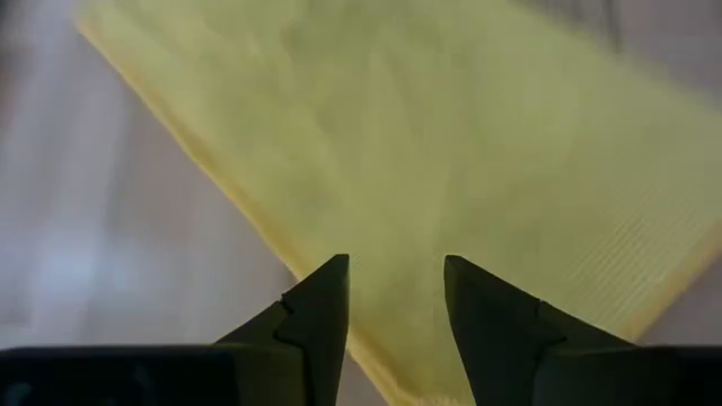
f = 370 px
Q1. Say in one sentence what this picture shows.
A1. A blurry close-up shows a yellow cloth lying flat on a greyish surface, with two dark gripper fingers in front of it.

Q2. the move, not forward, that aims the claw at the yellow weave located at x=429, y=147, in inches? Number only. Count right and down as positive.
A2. (0.6, -1.1)

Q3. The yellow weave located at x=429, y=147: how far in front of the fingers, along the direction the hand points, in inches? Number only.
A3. 2.1

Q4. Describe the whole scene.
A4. A piece of yellow fabric is spread over a pale greyish surface, with one corner pointing toward the bottom of the view. Two black gripper fingers reach in from the lower left and lower right with a gap between them. The image is quite blurred.

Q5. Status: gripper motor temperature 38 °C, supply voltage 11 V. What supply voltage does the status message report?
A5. 11 V

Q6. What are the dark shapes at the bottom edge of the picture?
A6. They are the two fingers of a gripper.

